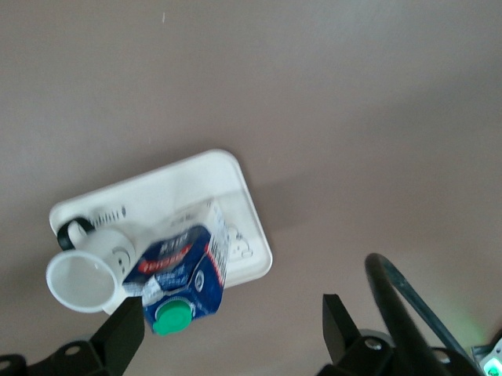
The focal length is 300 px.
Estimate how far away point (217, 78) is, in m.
0.408
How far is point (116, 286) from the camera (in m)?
0.400
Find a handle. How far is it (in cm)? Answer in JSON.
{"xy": [63, 236], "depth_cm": 40.5}
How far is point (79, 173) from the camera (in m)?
0.446
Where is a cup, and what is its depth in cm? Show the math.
Location: (86, 274)
Edge pixels: (72, 308), (103, 229)
Apparent size = sqrt((103 - 72)^2 + (308 - 229)^2) = 85 px
Actual size: about 11.3 cm
Depth = focal length * actual size / apparent size = 300 * 11.3 / 85 = 39.9 cm
